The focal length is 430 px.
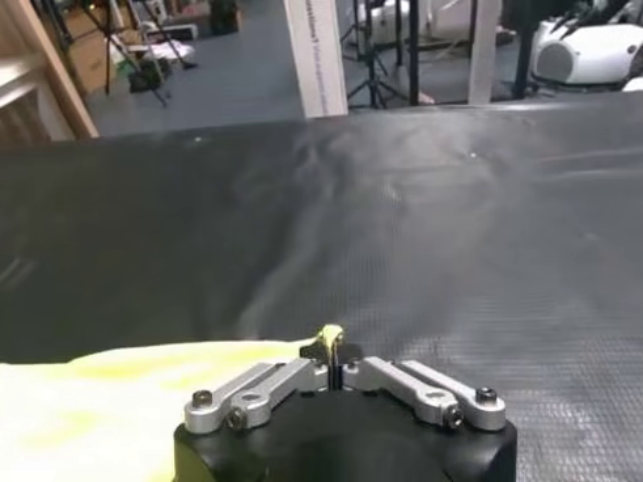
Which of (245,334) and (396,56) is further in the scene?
(396,56)

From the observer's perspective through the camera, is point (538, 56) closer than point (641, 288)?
No

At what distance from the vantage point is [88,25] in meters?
3.372

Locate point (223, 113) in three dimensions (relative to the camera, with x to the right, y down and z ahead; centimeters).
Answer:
(-64.0, -82.8, 279.5)

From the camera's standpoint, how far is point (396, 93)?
2.405 meters

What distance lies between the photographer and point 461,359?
8.80 inches

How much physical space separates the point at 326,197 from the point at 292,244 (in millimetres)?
62

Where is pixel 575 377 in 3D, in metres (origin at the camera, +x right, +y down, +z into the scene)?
(0.122, 0.066, 0.208)

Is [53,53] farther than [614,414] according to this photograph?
Yes

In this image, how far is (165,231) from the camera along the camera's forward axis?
1.149 ft

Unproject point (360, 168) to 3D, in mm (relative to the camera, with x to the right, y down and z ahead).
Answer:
(34, -64, 384)

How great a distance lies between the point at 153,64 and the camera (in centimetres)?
351.6

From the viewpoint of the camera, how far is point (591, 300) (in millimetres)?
242

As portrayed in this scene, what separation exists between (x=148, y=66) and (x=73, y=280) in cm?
379.6

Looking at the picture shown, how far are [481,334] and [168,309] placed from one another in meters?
0.192

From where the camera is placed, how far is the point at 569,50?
86.51 inches

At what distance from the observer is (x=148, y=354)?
0.762ft

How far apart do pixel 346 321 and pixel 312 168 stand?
0.602ft

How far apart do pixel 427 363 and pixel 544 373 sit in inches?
2.17

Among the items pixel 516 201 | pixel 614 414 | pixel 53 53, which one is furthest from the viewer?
pixel 53 53

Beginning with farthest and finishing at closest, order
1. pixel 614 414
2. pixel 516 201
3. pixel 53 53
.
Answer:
pixel 53 53 > pixel 516 201 > pixel 614 414

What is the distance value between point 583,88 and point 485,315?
2542mm

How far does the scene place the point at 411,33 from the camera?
1.973 m
